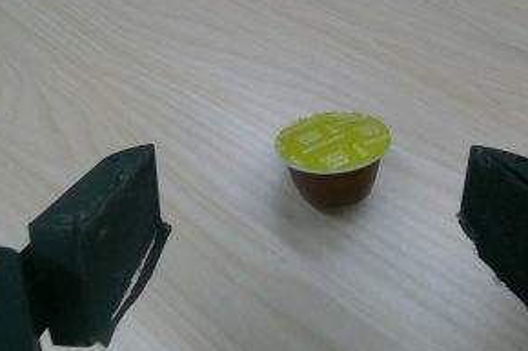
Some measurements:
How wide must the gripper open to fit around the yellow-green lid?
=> Around 0.051 metres, I'd say.
